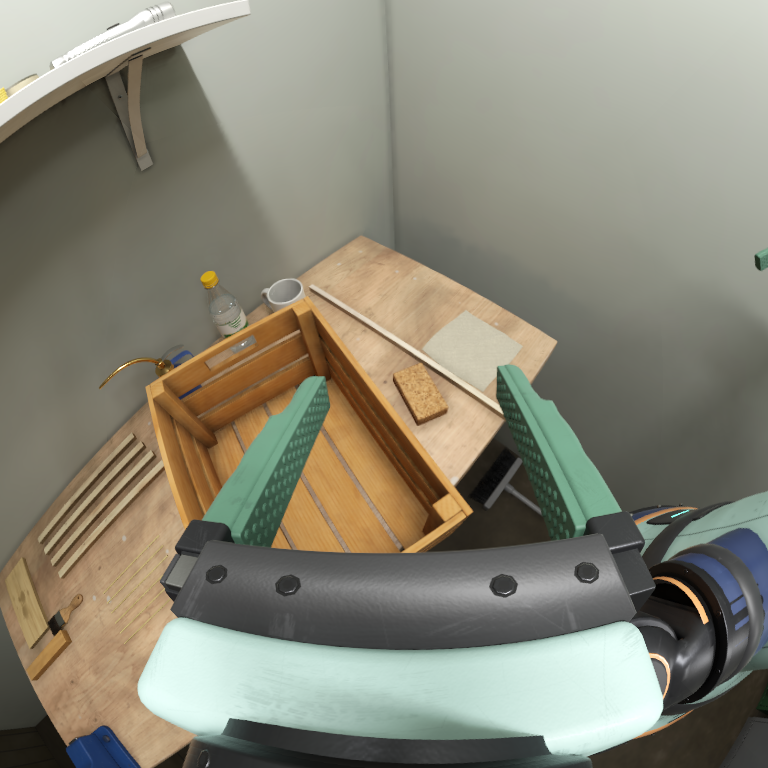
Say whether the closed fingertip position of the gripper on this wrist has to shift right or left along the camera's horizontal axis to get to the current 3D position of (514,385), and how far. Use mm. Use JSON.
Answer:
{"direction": "right", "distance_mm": 40}

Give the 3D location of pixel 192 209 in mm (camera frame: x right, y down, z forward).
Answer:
(-362, -330, 548)

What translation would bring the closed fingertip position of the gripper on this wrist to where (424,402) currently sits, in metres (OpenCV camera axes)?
(0.060, 0.032, 0.470)

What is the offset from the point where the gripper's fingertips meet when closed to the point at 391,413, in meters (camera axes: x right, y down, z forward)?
(-0.004, 0.034, 0.261)

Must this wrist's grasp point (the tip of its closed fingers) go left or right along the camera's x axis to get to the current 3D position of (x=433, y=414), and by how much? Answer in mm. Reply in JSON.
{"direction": "right", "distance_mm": 75}

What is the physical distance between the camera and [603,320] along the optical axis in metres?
0.762

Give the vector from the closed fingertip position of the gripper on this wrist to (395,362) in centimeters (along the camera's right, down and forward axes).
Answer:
(1.0, -4.5, 55.5)

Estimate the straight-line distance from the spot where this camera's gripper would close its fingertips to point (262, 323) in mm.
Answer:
416

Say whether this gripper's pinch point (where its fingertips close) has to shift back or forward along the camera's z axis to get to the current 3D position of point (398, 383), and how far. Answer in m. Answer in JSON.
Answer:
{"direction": "forward", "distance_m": 0.495}

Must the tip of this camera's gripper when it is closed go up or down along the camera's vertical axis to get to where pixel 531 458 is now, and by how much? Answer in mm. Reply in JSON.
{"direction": "down", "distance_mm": 23}

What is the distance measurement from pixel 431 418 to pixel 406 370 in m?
0.105

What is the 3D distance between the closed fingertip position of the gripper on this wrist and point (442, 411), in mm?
479

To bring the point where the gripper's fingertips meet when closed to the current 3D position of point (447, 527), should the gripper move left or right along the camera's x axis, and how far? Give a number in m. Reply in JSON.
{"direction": "right", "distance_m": 0.055}

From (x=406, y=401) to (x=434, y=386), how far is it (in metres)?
0.059

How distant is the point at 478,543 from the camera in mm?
1311

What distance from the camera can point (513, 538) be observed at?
4.294ft

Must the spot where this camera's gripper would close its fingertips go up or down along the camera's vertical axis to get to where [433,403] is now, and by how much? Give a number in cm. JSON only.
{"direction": "down", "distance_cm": 3.4}

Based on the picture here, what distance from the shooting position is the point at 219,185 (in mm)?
560

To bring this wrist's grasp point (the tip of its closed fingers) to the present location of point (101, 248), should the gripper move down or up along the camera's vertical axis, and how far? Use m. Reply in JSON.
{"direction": "up", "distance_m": 0.234}

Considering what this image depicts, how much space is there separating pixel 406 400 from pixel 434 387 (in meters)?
0.058
